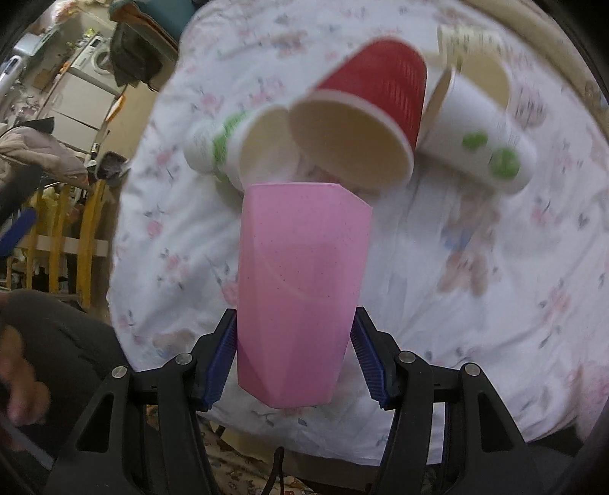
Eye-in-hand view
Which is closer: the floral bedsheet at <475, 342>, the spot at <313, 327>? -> the spot at <313, 327>
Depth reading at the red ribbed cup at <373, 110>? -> 4 inches
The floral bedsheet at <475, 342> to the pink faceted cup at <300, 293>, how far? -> 5 inches
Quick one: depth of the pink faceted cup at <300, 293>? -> 4 inches
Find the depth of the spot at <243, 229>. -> 4 inches
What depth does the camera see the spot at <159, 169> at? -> 9 inches
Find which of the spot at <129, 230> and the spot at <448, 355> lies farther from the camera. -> the spot at <129, 230>
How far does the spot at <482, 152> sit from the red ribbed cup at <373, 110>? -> 3 inches
